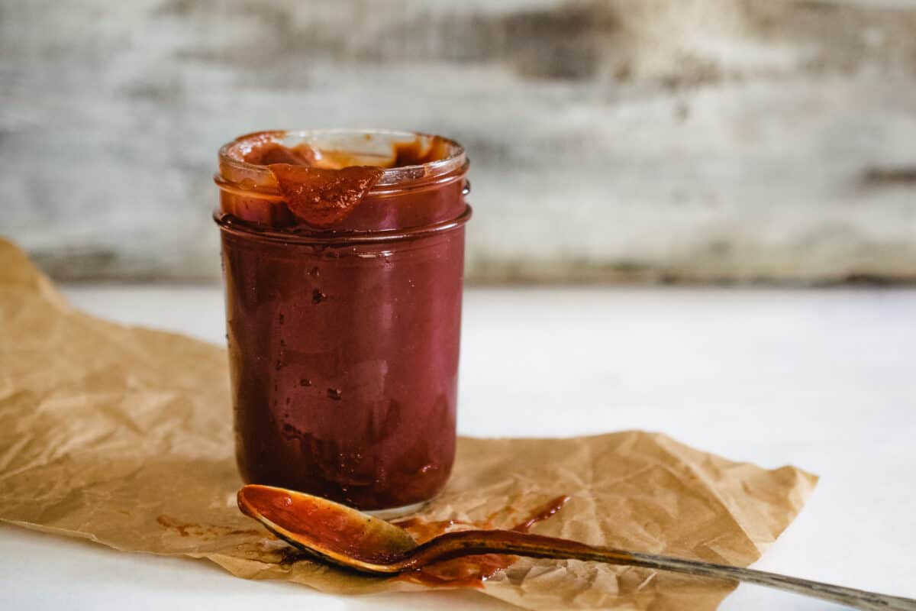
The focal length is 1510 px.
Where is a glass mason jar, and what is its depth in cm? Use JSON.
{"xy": [346, 325], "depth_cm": 40.9}
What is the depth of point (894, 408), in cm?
51.2
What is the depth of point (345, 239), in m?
0.400
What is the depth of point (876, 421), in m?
0.500
